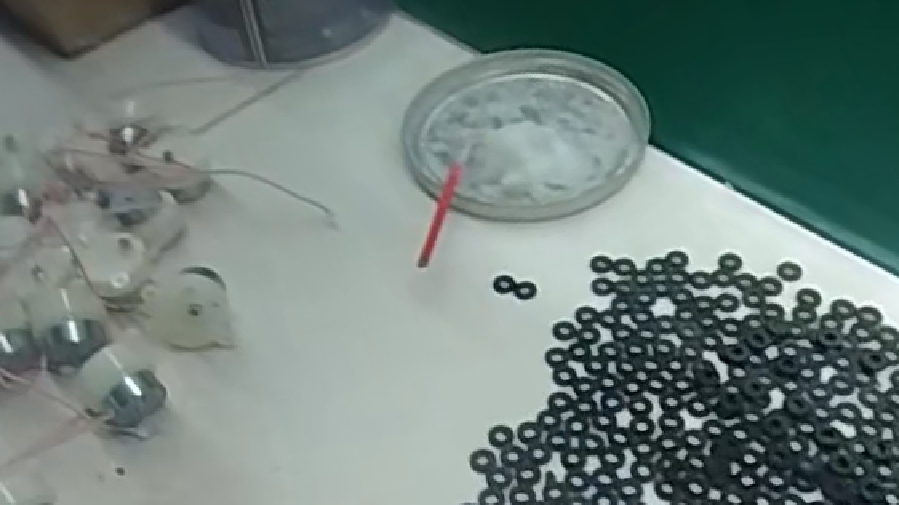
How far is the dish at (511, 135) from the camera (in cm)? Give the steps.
Opposite edges: (401, 132), (650, 132)
True span ≈ 13.6 cm
Span in the image = 650 − 401 = 249 px
Focal length ≈ 960 px
Distance from the camera = focal length × true span / span in the image = 960 × 13.6 / 249 = 52.4 cm
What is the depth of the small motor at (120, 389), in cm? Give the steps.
Opposite edges: (74, 375), (146, 433)
True span ≈ 3.9 cm
Span in the image = √((146 − 74)² + (433 − 375)²) = 92 px
Distance from the camera = focal length × true span / span in the image = 960 × 3.9 / 92 = 40.7 cm
